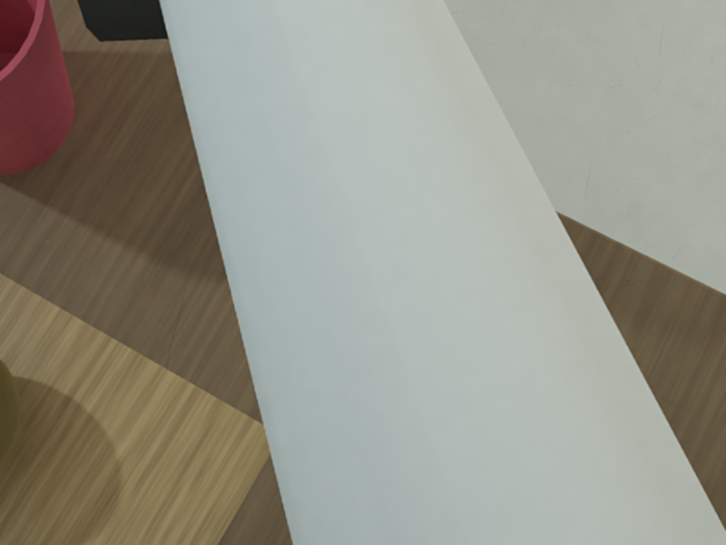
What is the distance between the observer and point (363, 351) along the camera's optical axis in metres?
0.247

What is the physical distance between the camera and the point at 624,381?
9.68 inches

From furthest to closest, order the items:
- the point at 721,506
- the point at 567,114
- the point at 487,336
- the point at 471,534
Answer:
the point at 567,114 → the point at 721,506 → the point at 487,336 → the point at 471,534

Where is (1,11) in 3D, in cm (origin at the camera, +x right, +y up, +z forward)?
(-16.5, 11.9, 58.7)

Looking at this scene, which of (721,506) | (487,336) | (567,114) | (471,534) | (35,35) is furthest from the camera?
(567,114)

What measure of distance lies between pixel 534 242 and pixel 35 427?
36.8 cm

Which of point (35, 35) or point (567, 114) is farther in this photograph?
point (567, 114)

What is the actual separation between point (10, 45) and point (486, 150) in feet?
1.282

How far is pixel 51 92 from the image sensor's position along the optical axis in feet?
1.824

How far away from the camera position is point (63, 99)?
0.583 meters

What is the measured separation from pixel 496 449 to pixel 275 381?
61 mm

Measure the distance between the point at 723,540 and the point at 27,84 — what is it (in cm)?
37.9

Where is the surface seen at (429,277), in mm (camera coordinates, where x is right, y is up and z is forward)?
(13, -1, 253)

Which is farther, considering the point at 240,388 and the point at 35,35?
the point at 240,388

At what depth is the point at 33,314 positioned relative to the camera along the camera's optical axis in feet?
1.934

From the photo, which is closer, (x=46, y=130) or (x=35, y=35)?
(x=35, y=35)

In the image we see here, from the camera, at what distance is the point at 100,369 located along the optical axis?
0.583 m

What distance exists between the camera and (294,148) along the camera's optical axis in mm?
291

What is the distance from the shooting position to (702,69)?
59.54 inches

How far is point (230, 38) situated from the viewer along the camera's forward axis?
0.330m

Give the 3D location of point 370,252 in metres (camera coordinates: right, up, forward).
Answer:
(0.002, 0.004, 0.260)

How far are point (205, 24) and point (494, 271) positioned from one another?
5.14 inches

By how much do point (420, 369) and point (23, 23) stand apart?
412mm
